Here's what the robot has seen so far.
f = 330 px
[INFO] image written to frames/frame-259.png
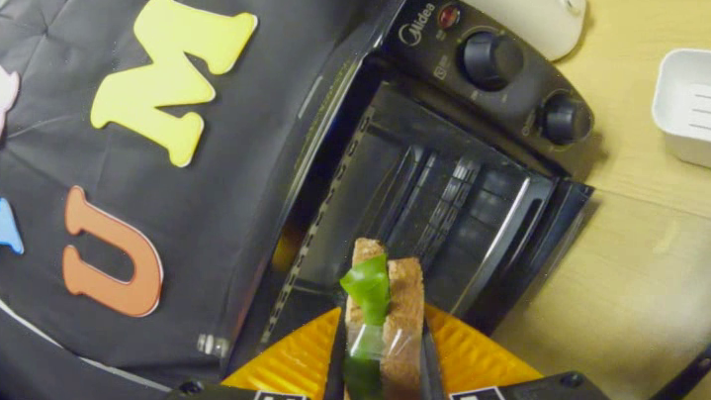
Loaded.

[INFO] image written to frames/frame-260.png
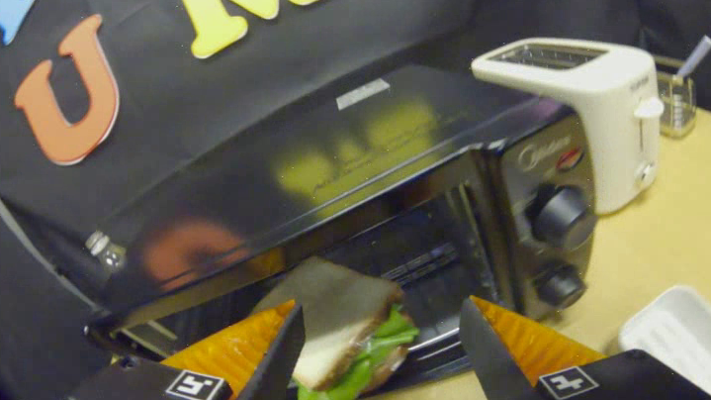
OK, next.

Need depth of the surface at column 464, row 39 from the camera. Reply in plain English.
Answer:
The surface at column 464, row 39 sits about 51.0 cm away.
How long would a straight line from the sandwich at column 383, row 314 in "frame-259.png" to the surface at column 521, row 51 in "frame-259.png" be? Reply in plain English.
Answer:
Close to 17.3 cm.
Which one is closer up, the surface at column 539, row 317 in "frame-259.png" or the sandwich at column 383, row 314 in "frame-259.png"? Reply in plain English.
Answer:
Should be the sandwich at column 383, row 314 in "frame-259.png".
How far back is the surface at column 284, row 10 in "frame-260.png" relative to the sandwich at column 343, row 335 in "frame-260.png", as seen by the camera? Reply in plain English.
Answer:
The surface at column 284, row 10 in "frame-260.png" is 24.2 cm farther back.
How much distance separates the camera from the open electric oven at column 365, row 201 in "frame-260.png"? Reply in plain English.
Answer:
Close to 14.6 cm.
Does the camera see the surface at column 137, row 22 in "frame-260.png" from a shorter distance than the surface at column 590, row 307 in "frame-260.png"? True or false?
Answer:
false
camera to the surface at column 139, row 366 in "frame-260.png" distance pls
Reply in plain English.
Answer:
I'd say 6.7 cm.
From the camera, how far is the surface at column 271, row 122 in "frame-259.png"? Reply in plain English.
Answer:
Estimated at 58.0 cm.
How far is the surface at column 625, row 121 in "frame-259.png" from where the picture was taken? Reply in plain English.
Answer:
The surface at column 625, row 121 in "frame-259.png" sits about 19.4 cm away.
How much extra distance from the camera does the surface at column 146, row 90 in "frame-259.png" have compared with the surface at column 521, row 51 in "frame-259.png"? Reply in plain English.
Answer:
by 36.8 cm
